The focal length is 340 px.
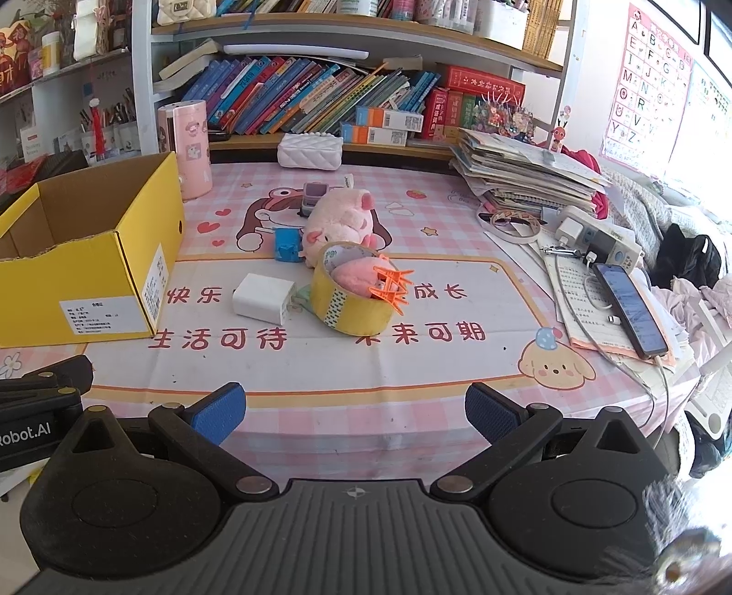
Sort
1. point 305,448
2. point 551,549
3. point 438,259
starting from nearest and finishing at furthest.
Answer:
1. point 551,549
2. point 305,448
3. point 438,259

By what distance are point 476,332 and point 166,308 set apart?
1.038ft

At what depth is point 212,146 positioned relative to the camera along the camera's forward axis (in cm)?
63.6

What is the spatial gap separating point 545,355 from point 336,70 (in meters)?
0.690

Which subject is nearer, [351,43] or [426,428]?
[426,428]

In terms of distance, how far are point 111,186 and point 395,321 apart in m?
0.413

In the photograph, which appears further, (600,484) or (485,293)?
(485,293)

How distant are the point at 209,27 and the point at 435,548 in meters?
0.827

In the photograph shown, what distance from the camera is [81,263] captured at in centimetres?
21.0

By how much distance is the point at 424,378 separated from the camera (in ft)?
0.928

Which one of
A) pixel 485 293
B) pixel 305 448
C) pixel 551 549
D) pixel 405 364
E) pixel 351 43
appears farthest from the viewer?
pixel 351 43

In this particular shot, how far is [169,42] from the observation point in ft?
1.723

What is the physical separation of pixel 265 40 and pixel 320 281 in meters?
0.653

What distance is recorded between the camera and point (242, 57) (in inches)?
22.61

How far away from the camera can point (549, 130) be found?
2.076 feet

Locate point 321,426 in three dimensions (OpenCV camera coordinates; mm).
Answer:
(-24, 89, 241)

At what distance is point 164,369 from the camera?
259 millimetres

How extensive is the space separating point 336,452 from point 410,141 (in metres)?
0.666

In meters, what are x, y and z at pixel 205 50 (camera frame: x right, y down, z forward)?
(-0.317, -0.542, 0.525)

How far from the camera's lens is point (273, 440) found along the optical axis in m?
0.234

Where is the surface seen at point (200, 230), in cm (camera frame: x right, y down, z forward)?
(-21.1, -10.1, 42.8)

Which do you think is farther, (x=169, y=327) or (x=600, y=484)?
(x=169, y=327)

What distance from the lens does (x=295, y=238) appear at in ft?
1.264
